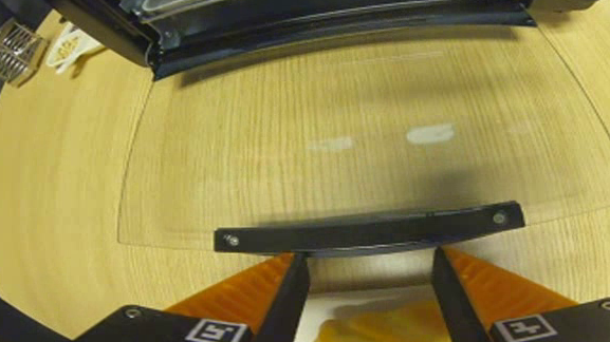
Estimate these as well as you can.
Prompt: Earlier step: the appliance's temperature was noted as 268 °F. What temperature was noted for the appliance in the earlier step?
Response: The temperature noted was 268 °F.

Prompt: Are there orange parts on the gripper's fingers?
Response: Yes, there are.

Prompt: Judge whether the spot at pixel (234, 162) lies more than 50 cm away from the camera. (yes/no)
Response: No

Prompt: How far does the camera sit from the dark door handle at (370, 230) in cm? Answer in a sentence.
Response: It's 14.4 cm away.

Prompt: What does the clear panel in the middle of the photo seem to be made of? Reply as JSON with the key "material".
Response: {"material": "glass"}

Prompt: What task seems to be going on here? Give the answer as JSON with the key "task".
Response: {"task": "using a gripper at an appliance with its door open, possibly to put something in or close it"}

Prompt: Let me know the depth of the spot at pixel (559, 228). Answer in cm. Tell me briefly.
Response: Roughly 15.1 cm.

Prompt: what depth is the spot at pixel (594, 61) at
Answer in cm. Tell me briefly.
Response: About 16.2 cm from the camera.

